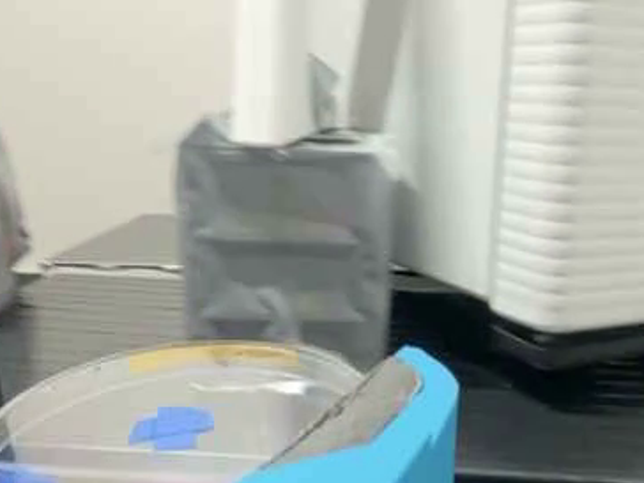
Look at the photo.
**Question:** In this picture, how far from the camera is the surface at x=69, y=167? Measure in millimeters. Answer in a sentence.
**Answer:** The surface at x=69, y=167 appears at a camera distance of 1109 millimeters.

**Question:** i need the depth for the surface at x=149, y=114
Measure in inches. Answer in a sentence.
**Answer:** Seen from the camera, the surface at x=149, y=114 lies at a depth of 43 inches.

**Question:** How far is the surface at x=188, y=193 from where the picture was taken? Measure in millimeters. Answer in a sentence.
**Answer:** From the lens, the surface at x=188, y=193 is about 344 millimeters away.

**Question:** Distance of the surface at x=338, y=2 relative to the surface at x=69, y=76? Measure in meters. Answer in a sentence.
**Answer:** The vector from the surface at x=69, y=76 to the surface at x=338, y=2 has a length of 0.71 meters.

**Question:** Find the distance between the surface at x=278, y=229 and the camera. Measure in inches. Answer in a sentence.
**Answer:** The surface at x=278, y=229 appears at a camera distance of 14 inches.

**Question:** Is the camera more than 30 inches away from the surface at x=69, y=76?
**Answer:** Yep

